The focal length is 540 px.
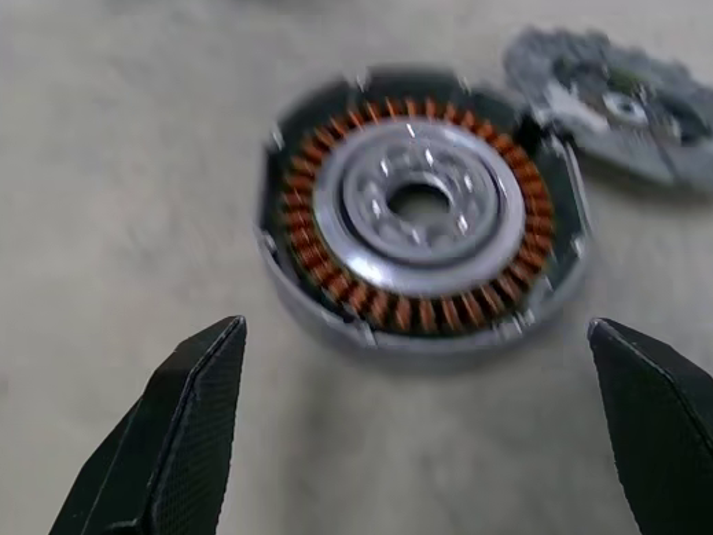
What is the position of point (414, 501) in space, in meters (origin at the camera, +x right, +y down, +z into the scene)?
(0.014, 0.058, 0.135)

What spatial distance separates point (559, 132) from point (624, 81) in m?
0.062

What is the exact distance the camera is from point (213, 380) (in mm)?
86

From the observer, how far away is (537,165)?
0.536 ft

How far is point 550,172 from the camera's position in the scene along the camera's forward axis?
0.159 metres

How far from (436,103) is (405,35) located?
6.3cm

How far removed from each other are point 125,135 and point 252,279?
74mm

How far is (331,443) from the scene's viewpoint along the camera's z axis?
14.1 centimetres

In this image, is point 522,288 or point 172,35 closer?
point 522,288

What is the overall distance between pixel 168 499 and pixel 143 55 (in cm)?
18.8

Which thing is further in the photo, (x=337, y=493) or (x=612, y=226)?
(x=612, y=226)

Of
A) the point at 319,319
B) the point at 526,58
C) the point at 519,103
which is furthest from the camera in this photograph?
the point at 526,58

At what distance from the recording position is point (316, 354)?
0.502 ft

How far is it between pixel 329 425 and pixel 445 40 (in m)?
0.158

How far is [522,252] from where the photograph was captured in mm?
145

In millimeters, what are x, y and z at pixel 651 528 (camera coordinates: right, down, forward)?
(43, 38, 79)

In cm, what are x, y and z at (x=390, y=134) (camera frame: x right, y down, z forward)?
(1.0, -4.0, 16.1)

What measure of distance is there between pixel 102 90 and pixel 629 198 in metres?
0.191

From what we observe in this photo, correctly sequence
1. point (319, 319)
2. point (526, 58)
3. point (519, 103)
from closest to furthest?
point (319, 319) → point (519, 103) → point (526, 58)

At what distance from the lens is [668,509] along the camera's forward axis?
7.5 centimetres

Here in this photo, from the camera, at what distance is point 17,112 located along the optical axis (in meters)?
0.192

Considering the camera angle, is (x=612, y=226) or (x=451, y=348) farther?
(x=612, y=226)

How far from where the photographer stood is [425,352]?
0.435 ft
